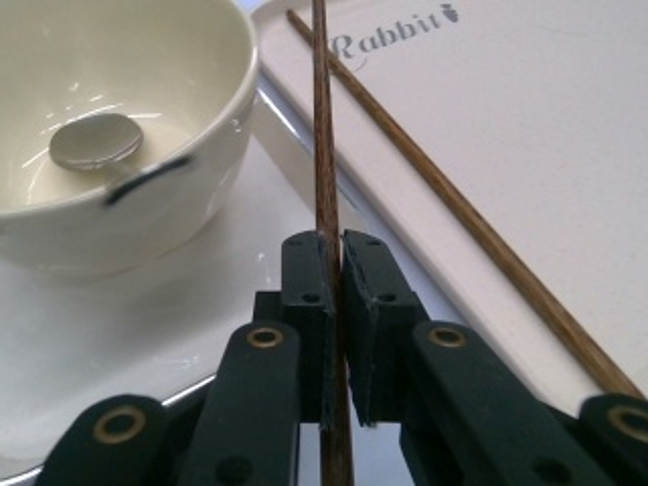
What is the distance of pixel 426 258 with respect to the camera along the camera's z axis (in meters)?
0.168

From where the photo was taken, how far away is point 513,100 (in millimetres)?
226

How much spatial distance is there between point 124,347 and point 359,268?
0.097 meters

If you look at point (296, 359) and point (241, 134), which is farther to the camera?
point (241, 134)

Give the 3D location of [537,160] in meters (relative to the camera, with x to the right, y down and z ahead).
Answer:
(0.094, -0.037, 0.204)

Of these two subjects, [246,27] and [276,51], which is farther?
[276,51]

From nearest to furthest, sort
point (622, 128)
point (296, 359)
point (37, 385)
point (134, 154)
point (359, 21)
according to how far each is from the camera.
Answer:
point (296, 359) < point (37, 385) < point (134, 154) < point (622, 128) < point (359, 21)

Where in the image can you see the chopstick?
(325, 152)

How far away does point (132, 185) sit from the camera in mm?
99

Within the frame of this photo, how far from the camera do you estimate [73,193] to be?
0.544ft

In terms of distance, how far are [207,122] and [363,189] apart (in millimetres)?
70

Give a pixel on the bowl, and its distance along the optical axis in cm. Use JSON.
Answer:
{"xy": [47, 130], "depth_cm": 17.0}

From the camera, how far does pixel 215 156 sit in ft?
0.394

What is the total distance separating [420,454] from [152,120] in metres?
0.170

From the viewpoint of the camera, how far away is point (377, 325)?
0.254 ft

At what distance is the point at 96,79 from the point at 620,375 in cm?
22.3

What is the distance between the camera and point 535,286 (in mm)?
163

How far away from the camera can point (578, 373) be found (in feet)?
0.495

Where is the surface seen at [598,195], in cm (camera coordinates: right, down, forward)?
(11.5, -2.0, 19.5)
